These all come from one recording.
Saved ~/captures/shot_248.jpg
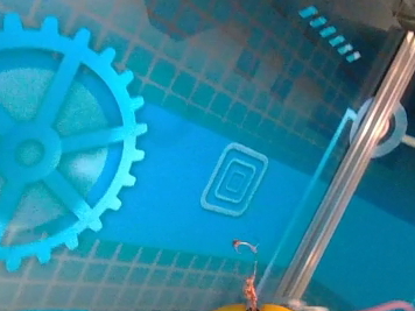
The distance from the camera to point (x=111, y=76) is 531 millimetres.
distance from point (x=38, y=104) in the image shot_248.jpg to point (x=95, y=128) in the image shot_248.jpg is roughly 73 millimetres
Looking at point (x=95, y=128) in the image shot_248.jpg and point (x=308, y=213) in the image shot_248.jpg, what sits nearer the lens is point (x=95, y=128) in the image shot_248.jpg.
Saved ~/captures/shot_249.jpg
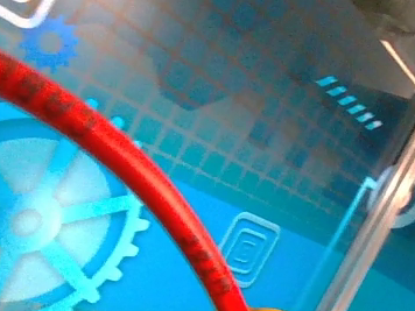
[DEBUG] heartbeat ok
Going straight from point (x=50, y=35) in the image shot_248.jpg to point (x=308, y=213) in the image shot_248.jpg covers 606 millimetres.
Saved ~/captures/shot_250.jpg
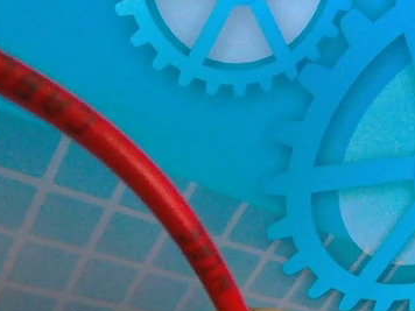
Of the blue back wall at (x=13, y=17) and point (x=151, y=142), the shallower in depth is the blue back wall at (x=13, y=17).
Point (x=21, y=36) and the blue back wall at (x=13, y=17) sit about 9 millimetres from each other.
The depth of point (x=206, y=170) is 268 millimetres.
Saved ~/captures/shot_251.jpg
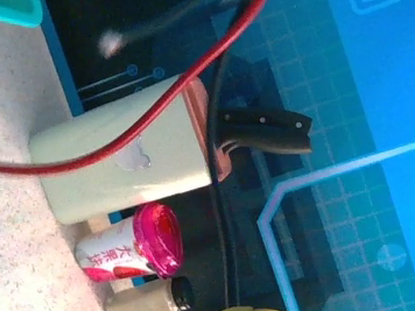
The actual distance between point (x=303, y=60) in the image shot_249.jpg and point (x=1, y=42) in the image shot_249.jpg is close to 381 millimetres.
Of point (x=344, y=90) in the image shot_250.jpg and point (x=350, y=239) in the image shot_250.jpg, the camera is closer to point (x=344, y=90) in the image shot_250.jpg.
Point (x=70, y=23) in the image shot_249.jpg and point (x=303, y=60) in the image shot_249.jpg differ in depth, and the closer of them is point (x=70, y=23) in the image shot_249.jpg.
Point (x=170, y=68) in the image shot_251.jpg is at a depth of 714 millimetres.
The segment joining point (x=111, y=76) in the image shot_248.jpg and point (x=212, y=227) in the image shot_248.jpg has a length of 314 millimetres.
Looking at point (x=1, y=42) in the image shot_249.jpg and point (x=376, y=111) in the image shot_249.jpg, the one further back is point (x=376, y=111) in the image shot_249.jpg.
